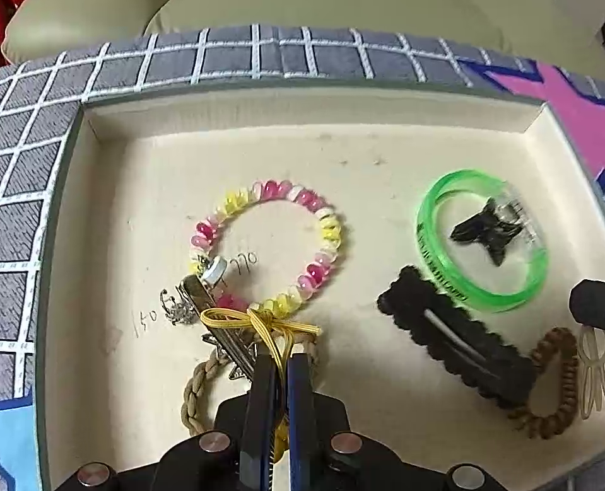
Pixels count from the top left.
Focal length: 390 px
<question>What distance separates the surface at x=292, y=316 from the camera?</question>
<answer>About 0.164 m</answer>
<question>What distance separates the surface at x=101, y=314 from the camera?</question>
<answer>About 0.155 m</answer>
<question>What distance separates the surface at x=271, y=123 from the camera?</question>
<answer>About 0.211 m</answer>
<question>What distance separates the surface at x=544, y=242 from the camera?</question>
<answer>About 0.202 m</answer>
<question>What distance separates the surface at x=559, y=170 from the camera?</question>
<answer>About 0.214 m</answer>
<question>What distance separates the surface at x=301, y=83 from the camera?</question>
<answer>About 0.193 m</answer>
